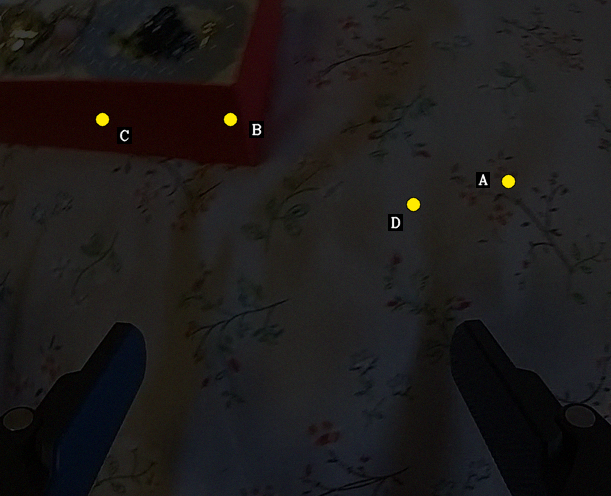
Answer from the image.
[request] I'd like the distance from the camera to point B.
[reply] 15.6 cm
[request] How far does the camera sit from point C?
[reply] 16.4 cm
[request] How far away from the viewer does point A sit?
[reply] 17.9 cm
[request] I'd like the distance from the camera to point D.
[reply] 17.9 cm
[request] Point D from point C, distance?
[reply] 13.4 cm
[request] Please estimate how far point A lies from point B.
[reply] 12.1 cm
